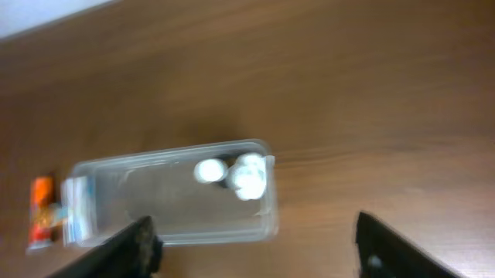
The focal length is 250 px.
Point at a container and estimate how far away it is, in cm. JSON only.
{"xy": [121, 188], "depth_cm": 48.8}
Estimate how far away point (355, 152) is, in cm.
39.9
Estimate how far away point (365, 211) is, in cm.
38.6
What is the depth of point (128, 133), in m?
0.50
